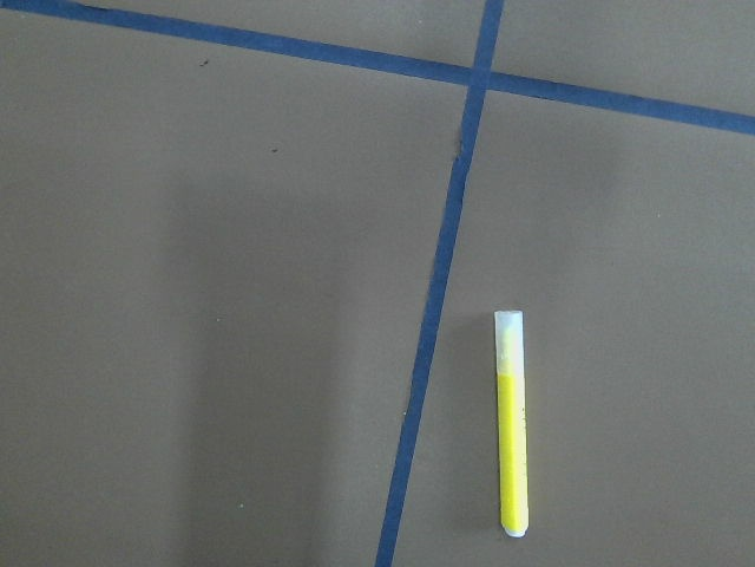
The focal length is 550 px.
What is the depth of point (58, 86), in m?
0.326
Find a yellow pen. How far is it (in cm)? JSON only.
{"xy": [511, 424], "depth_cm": 32.0}
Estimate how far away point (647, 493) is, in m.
0.324
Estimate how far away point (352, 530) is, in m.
0.336
